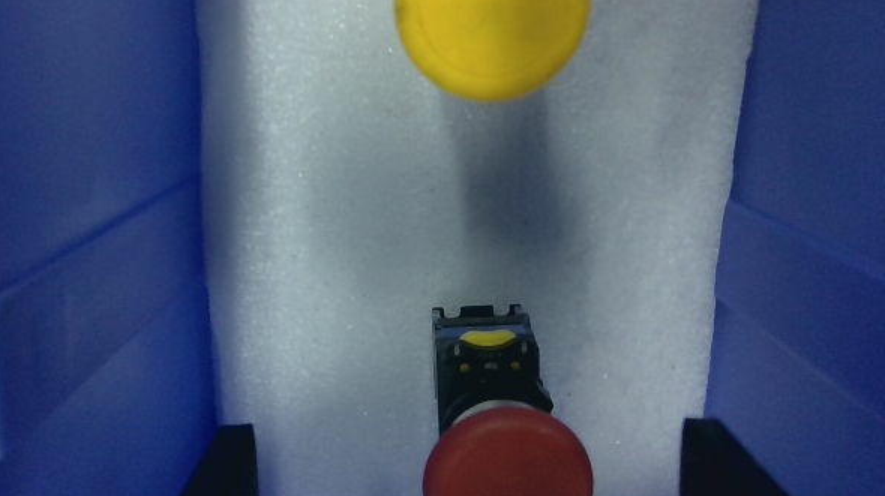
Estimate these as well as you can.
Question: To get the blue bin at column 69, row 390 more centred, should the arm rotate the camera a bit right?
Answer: No

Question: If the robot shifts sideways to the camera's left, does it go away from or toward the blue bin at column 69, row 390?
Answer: Toward

